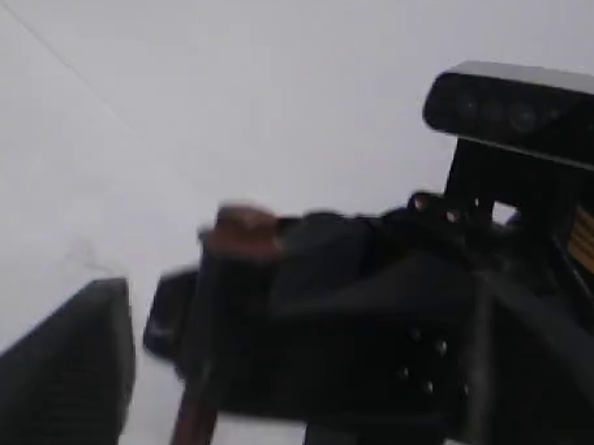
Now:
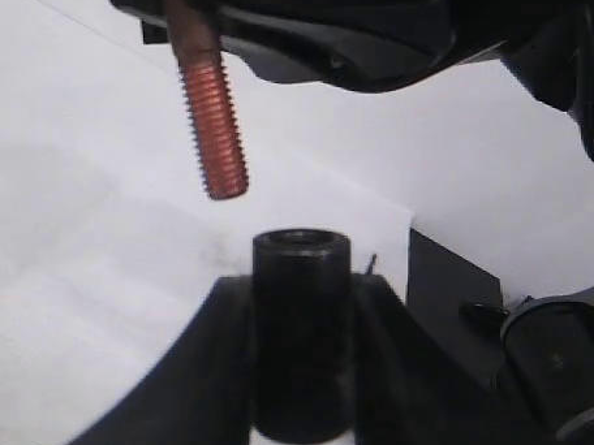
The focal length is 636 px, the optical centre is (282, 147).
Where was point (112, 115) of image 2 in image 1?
[48, 139]
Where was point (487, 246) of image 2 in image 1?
hidden
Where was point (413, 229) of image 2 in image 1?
hidden
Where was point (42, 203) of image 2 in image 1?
out of view
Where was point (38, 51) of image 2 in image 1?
out of view
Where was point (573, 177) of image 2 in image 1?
hidden
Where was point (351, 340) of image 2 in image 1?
on the gripper
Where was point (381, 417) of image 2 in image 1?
on the gripper
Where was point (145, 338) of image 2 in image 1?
hidden
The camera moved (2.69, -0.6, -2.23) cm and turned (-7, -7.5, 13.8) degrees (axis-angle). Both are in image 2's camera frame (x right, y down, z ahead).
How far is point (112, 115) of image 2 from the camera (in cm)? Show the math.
Same point in image 1: (48, 139)
Lens distortion: small
With the camera's turn undone = (48, 139) rotated by (7, 7.5, -13.8) degrees = (133, 108)
Parallax in x = 133 - 112 = 21 px
Pixels from centre = 133 - 282 = -149 px
Depth = (focal length * move right - pixels from centre * move ahead) / parallax = (636 * 2.69 - (-149) * (-2.23)) / 21 = (1710.84 - 332.27) / 21 = 1378.57 / 21 = 65.6 cm
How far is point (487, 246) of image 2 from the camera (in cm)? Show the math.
Same point in image 1: hidden, so can't triangulate
Estimated depth: about 78.2 cm
